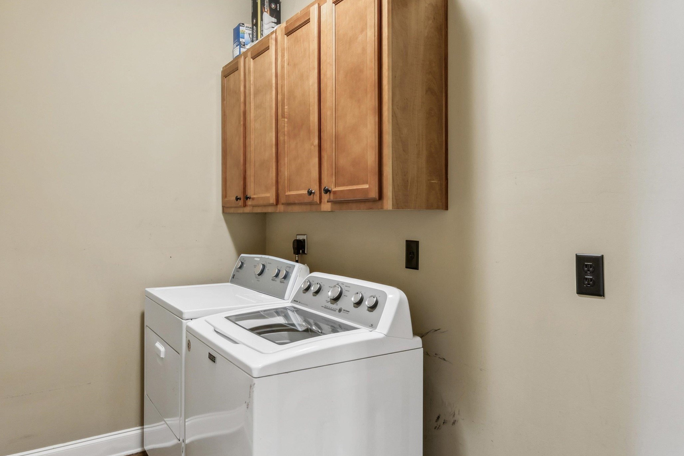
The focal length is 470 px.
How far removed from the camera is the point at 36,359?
7.05 feet

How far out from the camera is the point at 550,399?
1484mm

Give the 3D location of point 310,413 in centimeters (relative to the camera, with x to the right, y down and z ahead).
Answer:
(-10, 54, 138)

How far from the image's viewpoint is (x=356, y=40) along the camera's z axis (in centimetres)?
167

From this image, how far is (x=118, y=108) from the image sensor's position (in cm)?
233

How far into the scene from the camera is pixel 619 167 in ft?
4.33

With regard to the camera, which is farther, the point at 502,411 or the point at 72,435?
the point at 72,435

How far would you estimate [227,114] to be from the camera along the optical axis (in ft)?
8.44

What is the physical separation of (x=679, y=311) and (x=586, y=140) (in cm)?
49

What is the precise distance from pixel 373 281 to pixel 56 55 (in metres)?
1.91

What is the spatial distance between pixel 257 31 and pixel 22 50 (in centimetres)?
120

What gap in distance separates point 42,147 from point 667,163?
96.2 inches

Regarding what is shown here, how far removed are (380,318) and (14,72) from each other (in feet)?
6.69

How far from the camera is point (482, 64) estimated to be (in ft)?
5.34

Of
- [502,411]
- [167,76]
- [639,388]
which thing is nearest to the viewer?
[639,388]

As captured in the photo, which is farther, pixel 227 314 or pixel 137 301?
pixel 137 301

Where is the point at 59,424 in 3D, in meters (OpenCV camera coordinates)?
(-1.41, 0.98, 2.21)

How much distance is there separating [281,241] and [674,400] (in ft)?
6.24

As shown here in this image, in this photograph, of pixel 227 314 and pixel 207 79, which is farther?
pixel 207 79

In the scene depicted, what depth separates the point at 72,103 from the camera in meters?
2.20

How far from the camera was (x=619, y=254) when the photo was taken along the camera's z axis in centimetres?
133

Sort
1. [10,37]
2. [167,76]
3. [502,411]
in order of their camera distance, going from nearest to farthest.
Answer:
[502,411], [10,37], [167,76]

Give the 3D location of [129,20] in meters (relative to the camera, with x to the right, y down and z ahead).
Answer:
(-1.15, -1.12, 2.36)
